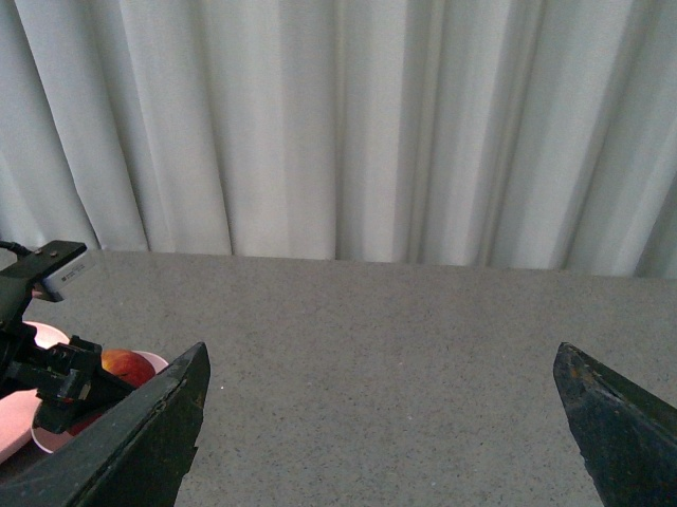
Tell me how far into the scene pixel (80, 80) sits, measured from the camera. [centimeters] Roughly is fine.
about 55cm
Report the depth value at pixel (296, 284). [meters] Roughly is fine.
about 0.63m
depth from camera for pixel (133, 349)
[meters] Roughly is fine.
about 0.51m
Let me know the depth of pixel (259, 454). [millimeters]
about 392mm
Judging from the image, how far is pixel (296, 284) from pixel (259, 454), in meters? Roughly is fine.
about 0.28m
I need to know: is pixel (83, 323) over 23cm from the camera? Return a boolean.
true
